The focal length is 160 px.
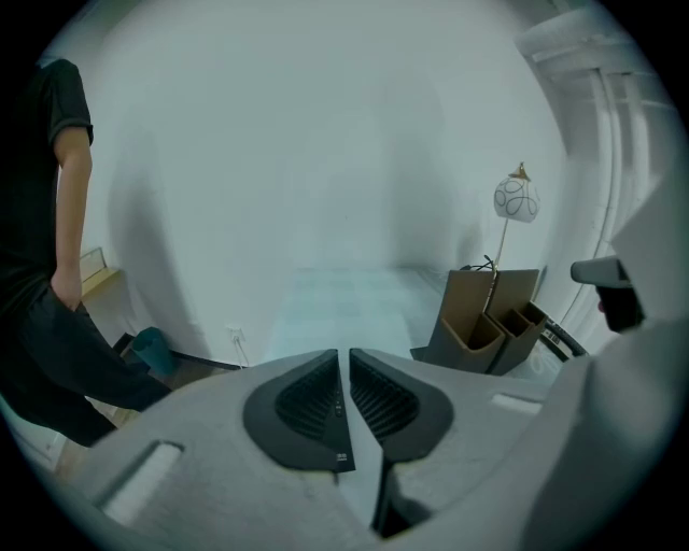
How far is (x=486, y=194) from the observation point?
0.470m

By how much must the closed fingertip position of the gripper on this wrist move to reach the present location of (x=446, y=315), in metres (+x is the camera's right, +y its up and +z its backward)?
(0.121, -0.001, -0.072)

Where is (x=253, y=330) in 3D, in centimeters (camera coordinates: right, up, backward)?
(-41.2, -26.5, -66.3)

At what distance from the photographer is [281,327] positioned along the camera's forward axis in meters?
0.288

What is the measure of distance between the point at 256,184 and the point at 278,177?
0.071 m

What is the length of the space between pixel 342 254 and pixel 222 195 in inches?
17.32

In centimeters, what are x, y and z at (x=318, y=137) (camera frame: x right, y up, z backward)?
(-7.2, 38.2, -37.5)

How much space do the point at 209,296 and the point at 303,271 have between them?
45.9cm

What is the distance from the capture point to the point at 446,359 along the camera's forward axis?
0.163 meters

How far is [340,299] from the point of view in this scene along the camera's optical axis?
37.7cm

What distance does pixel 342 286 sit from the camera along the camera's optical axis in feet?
1.409

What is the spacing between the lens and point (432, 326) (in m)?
0.301

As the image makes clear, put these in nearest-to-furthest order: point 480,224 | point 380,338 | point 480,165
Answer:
1. point 380,338
2. point 480,165
3. point 480,224

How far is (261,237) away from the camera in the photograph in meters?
0.488

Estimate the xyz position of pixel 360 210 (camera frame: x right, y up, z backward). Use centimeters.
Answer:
(4.9, 19.2, -47.8)

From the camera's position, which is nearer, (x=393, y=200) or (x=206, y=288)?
(x=393, y=200)

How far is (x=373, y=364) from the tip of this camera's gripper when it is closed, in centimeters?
2.6

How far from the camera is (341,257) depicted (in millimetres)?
537

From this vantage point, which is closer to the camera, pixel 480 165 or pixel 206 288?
pixel 480 165

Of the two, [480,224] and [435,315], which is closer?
[435,315]

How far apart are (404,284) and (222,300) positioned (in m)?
0.702

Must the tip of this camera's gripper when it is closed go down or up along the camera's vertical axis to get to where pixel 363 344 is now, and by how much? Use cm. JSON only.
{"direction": "down", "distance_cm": 6.9}

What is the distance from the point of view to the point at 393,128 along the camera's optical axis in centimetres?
37.4

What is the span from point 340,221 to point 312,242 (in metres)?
0.112

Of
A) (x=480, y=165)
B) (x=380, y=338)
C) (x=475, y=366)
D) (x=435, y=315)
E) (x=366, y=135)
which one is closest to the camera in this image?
(x=475, y=366)

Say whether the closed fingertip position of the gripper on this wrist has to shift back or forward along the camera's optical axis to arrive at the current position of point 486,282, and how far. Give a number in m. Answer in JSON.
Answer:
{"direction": "forward", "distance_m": 0.061}

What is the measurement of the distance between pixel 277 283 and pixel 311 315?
0.303 meters
